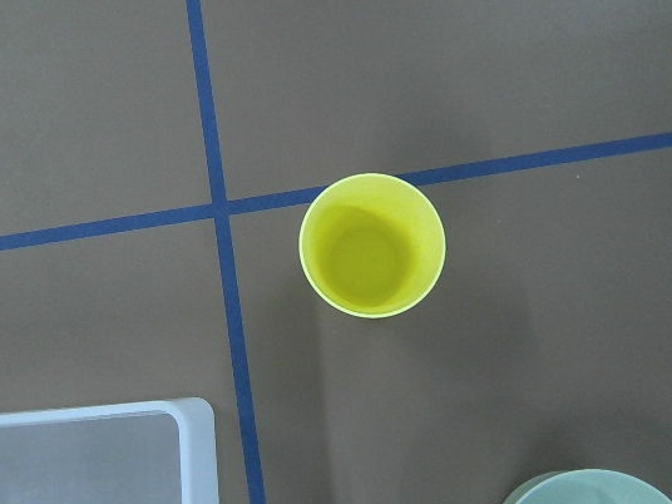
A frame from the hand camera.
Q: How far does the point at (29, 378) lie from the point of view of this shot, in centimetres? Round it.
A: About 38cm
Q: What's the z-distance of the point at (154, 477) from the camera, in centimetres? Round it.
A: About 37cm
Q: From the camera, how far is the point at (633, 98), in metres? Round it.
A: About 0.40m
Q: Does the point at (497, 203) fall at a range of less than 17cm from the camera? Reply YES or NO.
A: NO
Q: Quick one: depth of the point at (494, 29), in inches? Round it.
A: About 16in
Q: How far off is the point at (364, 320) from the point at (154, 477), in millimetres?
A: About 166mm
